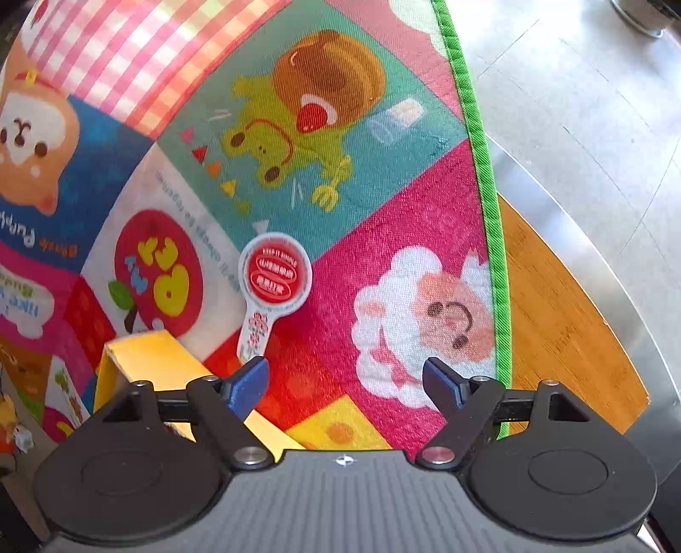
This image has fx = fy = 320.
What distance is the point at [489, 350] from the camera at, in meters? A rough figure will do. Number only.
0.20
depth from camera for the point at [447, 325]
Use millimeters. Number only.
208
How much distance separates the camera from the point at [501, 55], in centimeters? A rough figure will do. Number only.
65
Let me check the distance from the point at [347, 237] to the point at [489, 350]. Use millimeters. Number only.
128
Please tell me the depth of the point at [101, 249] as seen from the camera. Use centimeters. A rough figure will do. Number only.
28
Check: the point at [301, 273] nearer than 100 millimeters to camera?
No.
